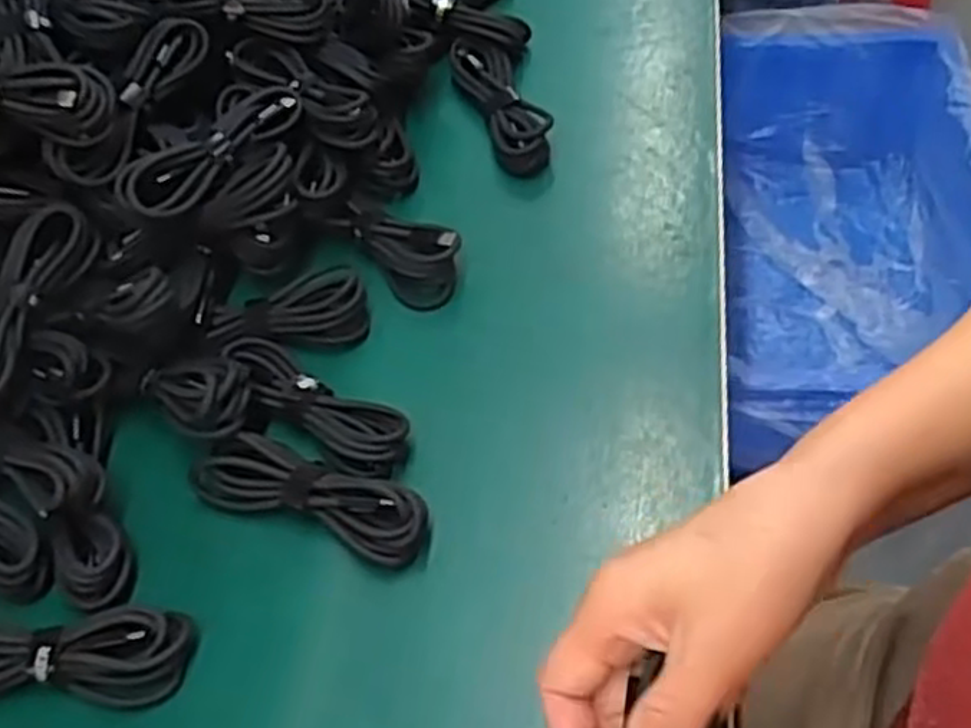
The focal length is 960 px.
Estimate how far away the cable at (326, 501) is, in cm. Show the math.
Opposite edges: (201, 457), (429, 541)
Real span ≈ 10.9 cm
Span in the image = sqrt((429 - 201)^2 + (541 - 457)^2) = 243 px
Depth = focal length * real span / span in the image = 960 * 10.9 / 243 = 43.1 cm
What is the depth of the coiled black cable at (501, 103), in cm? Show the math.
Opposite edges: (458, 42), (533, 179)
Real span ≈ 9.4 cm
Span in the image = sqrt((533 - 458)^2 + (179 - 42)^2) = 156 px
Depth = focal length * real span / span in the image = 960 * 9.4 / 156 = 57.8 cm
